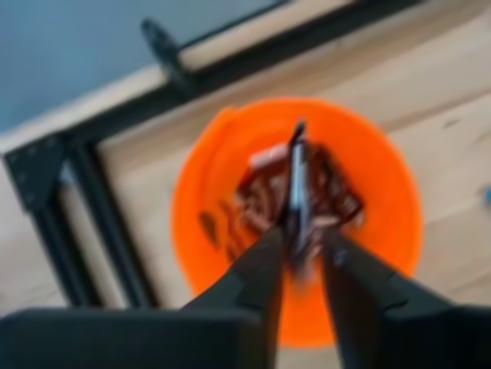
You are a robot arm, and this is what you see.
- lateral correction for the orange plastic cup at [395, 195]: right
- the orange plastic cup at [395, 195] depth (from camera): 19.6 cm
